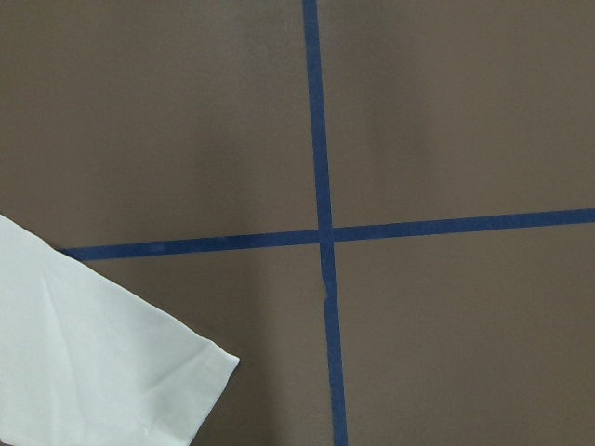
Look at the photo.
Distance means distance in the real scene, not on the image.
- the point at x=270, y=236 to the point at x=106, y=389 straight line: 6.4 in
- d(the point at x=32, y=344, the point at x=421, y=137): 12.5 in
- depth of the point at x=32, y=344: 12.3 in
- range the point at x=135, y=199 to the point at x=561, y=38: 12.5 in
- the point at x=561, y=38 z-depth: 11.6 in
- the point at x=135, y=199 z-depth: 12.1 in
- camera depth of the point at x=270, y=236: 12.0 in
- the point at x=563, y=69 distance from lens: 11.6 in
